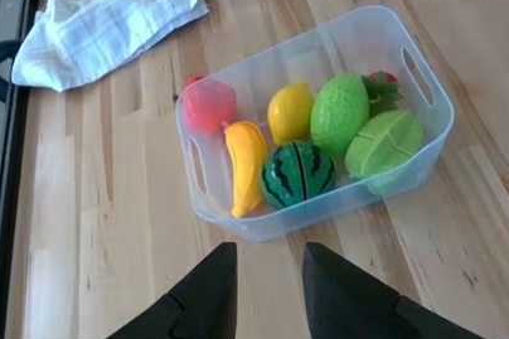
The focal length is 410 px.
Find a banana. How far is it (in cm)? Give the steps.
Location: (246, 145)
Opposite edges: (243, 121), (252, 209)
Apparent span = sqrt((252 - 243)**2 + (209 - 121)**2) = 88 px
Physical span ~ 8.1 cm
Depth = focal length * physical span / apparent span = 410 * 8.1 / 88 = 37.7 cm
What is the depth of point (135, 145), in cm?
47.4
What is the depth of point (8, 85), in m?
0.587
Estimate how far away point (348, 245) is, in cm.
33.9
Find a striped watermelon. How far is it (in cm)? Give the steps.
Location: (300, 168)
Opposite edges: (261, 184), (330, 158)
Apparent span = sqrt((330 - 261)**2 + (184 - 158)**2) = 74 px
Physical span ~ 6.0 cm
Depth = focal length * physical span / apparent span = 410 * 6.0 / 74 = 33.2 cm
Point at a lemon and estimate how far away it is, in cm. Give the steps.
Location: (291, 101)
Opposite edges: (267, 119), (312, 106)
Apparent span = sqrt((312 - 267)**2 + (119 - 106)**2) = 47 px
Physical span ~ 4.1 cm
Depth = focal length * physical span / apparent span = 410 * 4.1 / 47 = 35.8 cm
